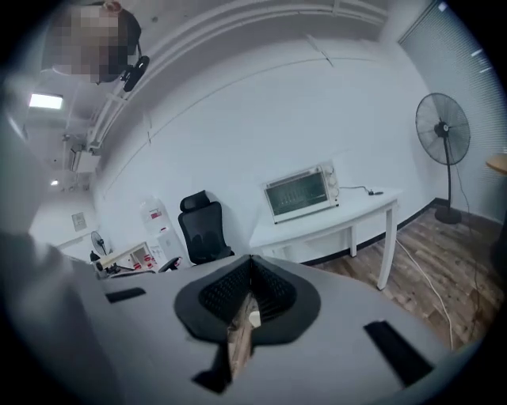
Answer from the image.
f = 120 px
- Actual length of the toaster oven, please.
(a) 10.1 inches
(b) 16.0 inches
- b
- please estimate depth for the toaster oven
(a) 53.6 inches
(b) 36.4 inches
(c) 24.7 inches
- c
